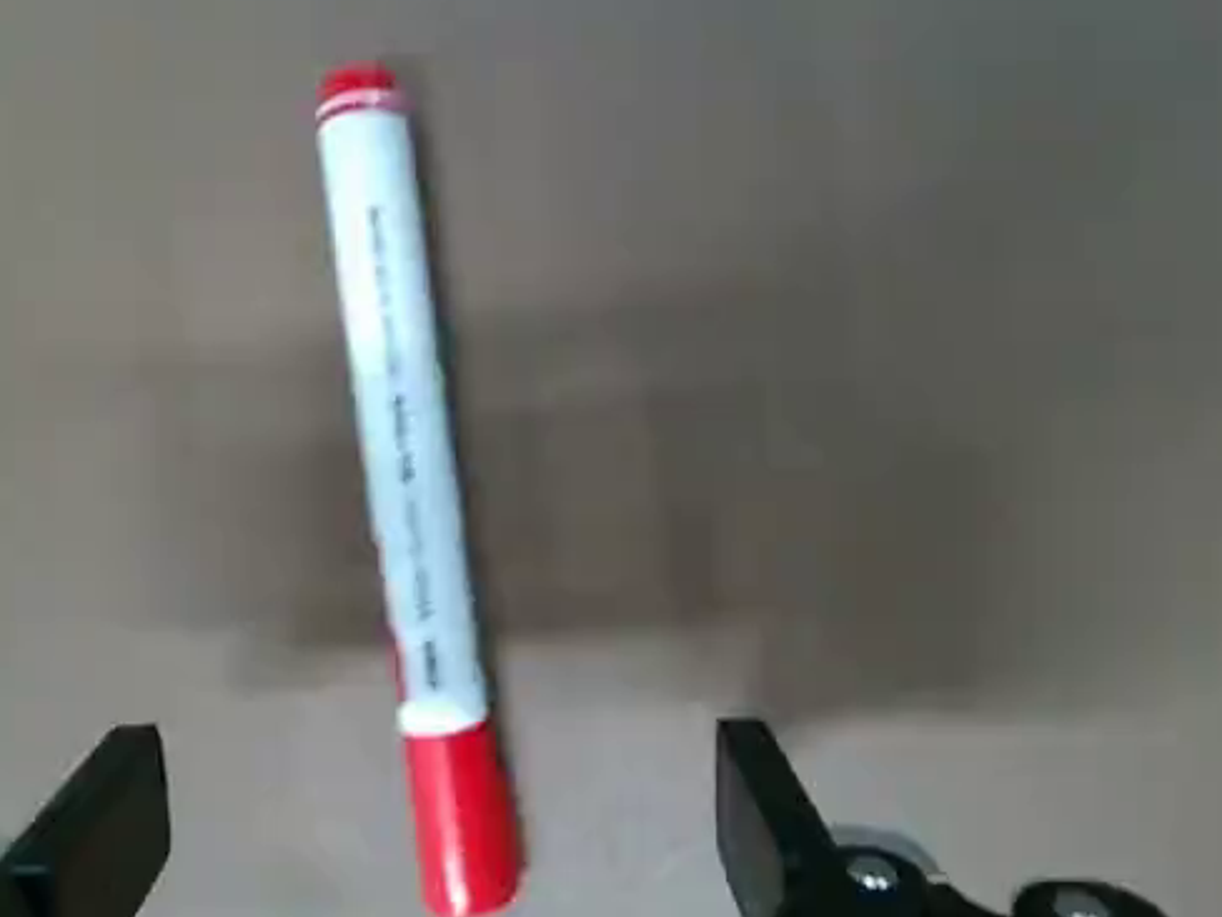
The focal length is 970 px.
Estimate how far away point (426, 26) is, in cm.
17.3
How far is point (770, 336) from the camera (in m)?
0.159
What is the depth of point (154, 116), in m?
0.184
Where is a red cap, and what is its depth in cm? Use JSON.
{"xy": [459, 825], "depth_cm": 15.6}
